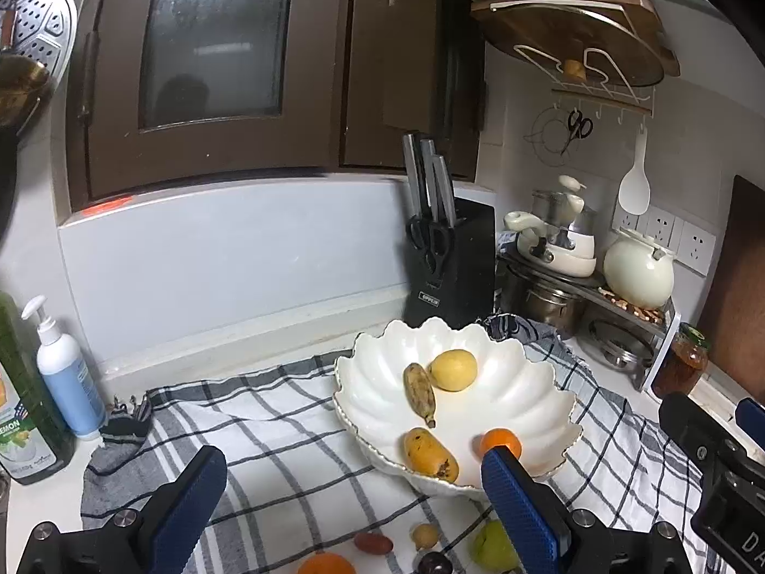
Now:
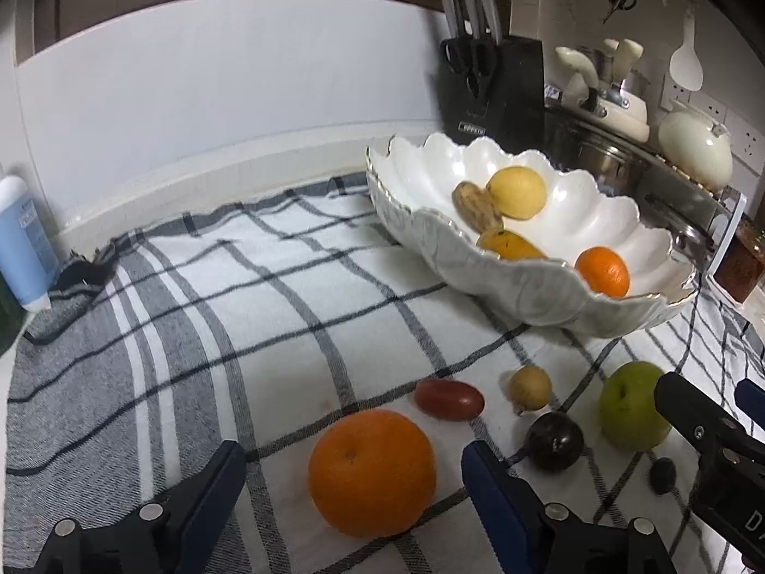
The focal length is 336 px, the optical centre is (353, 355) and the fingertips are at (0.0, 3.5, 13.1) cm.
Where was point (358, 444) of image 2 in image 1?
[319, 570]
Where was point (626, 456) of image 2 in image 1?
out of view
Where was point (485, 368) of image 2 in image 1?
[402, 521]
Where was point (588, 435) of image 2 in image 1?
[463, 562]
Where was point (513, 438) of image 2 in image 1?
[412, 563]
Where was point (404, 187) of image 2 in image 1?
[363, 376]
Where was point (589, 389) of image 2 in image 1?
[474, 531]
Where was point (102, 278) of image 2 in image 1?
[145, 431]
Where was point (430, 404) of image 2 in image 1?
[362, 546]
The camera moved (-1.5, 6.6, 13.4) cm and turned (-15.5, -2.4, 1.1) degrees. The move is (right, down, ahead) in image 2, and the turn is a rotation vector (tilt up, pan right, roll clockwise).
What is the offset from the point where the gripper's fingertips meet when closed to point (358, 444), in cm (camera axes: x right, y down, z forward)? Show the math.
Same point in image 1: (319, 570)
Lens distortion: too large to triangulate
Estimated depth ≈ 11.0 cm
Right of the camera = (x − centre x) × depth ÷ focal length = (358 − 353) × 11.0 ÷ 336 = 0.2 cm
Down from the camera = (y − centre y) × depth ÷ focal length = (444 − 355) × 11.0 ÷ 336 = 2.9 cm
From the fingertips = (right, down, depth) − fingertips = (0.2, 2.9, 11.0) − (0.0, 3.5, 13.1) = (0.2, -0.6, -2.1) cm
Between the fingers? maybe
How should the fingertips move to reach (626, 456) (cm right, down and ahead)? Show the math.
Same point in image 1: out of view, so can't triangulate
Estimated depth ≈ 13.7 cm
Right of the camera ≈ 15.4 cm
Down from the camera ≈ 5.7 cm
From the fingertips = (right, down, depth) − fingertips = (15.4, 5.7, 13.7) − (0.0, 3.5, 13.1) = (15.4, 2.2, 0.6) cm
Between the fingers? no
